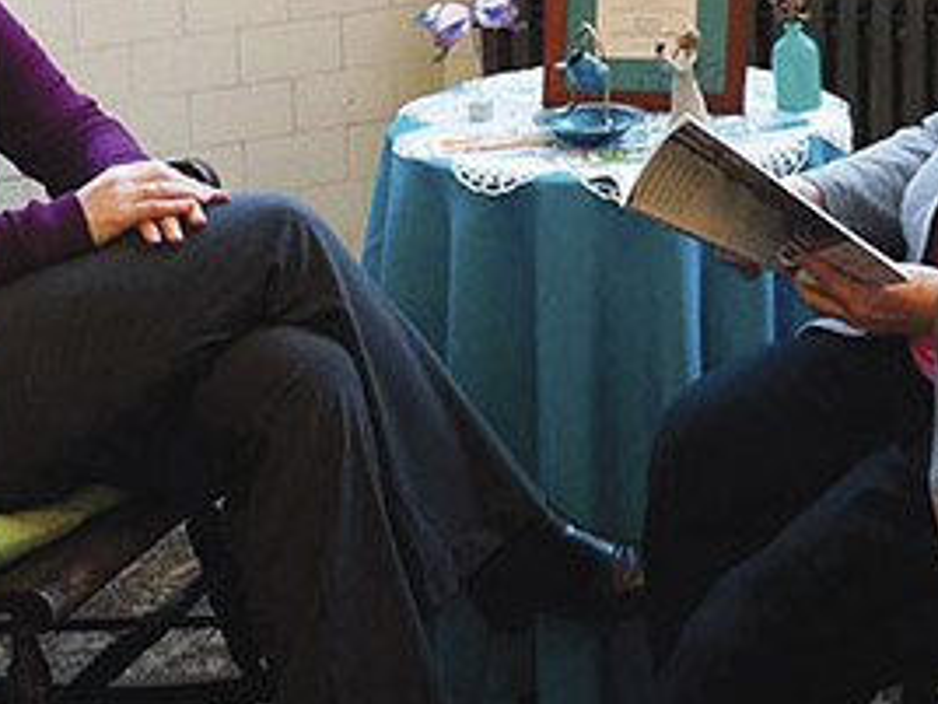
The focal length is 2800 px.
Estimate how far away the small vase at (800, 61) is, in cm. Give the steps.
Edge pixels: (792, 20), (799, 115)
Real size ≈ 11.8 cm
Size in the image = √((799 − 792)² + (115 − 20)²) = 95 px
Depth = focal length × real size ÷ size in the image = 2800 × 11.8 ÷ 95 = 347.8 cm
